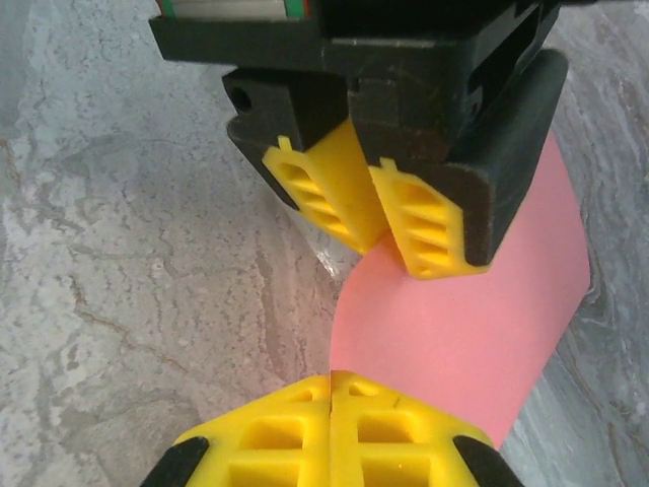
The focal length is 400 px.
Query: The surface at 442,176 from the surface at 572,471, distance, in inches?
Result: roughly 6.7 inches
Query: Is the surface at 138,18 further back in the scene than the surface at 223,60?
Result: yes
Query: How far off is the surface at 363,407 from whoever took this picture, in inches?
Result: roughly 2.9 inches
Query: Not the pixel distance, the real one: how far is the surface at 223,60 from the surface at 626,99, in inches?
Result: roughly 15.8 inches
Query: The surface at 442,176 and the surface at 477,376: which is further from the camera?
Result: the surface at 477,376
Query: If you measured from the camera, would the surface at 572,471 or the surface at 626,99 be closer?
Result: the surface at 572,471
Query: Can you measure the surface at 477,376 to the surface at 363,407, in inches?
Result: roughly 3.8 inches
